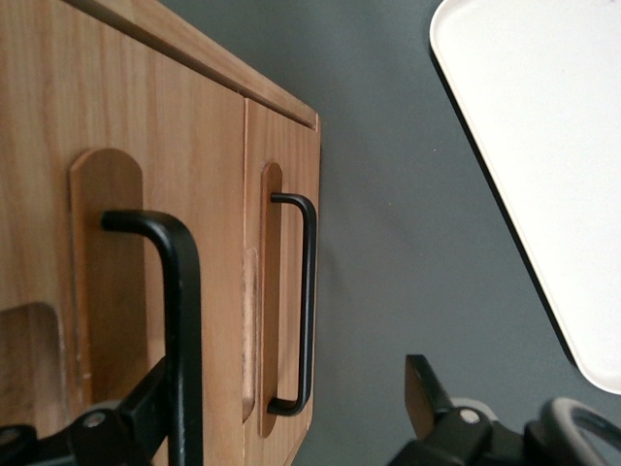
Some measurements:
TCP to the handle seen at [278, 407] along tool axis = 11.9 cm.
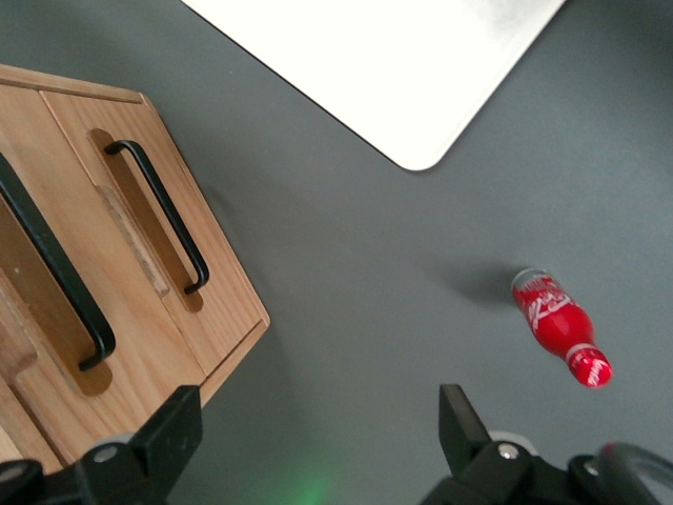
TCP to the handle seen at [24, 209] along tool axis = 11.6 cm.
